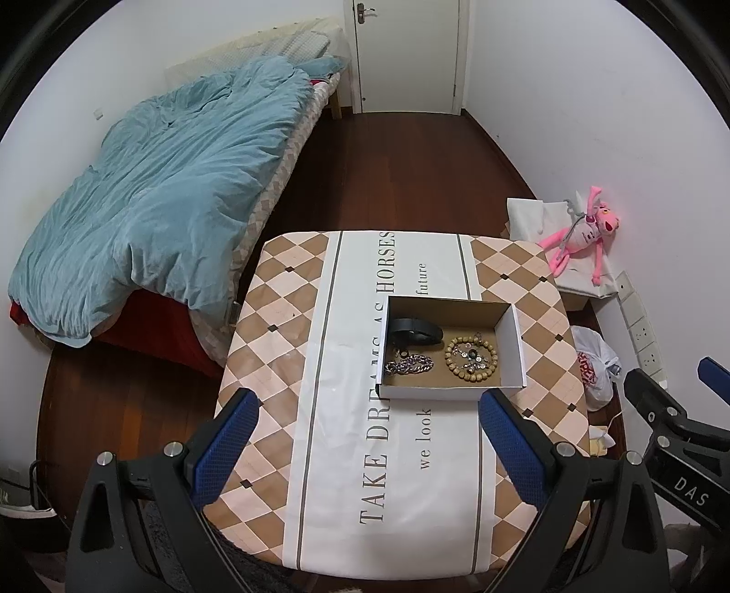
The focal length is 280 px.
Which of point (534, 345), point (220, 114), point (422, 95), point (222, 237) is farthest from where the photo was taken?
point (422, 95)

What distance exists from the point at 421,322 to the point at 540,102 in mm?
1351

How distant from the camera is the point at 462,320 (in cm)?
39.4

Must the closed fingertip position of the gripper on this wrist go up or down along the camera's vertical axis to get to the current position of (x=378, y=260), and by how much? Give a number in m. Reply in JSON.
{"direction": "up", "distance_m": 0.124}

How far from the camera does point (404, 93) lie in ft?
5.928

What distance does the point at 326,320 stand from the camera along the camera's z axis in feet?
1.417

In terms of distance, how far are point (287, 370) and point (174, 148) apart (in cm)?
91.3

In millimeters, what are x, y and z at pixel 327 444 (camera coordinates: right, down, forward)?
(-51, 175, 334)

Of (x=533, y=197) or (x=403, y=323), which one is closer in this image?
(x=403, y=323)

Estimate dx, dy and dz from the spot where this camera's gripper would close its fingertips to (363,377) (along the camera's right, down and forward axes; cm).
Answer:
(-0.5, 5.8, 25.1)

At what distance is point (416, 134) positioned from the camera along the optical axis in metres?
1.705

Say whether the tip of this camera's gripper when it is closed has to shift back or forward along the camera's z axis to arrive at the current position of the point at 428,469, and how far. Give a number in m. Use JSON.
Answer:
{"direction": "forward", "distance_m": 0.180}

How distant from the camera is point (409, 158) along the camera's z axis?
149.7cm

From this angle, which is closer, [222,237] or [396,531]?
[396,531]

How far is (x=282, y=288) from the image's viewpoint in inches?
18.48

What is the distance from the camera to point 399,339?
385mm

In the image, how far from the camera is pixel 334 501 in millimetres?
294

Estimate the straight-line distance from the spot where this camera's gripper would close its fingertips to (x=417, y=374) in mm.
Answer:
263

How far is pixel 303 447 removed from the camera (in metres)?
0.333

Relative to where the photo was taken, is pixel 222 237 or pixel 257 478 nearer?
pixel 257 478

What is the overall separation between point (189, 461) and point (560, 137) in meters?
1.404

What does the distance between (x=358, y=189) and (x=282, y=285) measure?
41.00 inches

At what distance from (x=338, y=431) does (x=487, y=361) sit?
9.13 inches

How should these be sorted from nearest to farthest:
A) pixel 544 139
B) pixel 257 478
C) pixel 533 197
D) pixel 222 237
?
1. pixel 257 478
2. pixel 222 237
3. pixel 544 139
4. pixel 533 197

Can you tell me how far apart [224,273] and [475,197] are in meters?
1.275

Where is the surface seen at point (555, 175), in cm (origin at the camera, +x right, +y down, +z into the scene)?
(84.5, -60.4, 94.0)

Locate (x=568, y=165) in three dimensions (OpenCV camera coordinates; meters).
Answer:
(0.838, -0.603, 0.826)
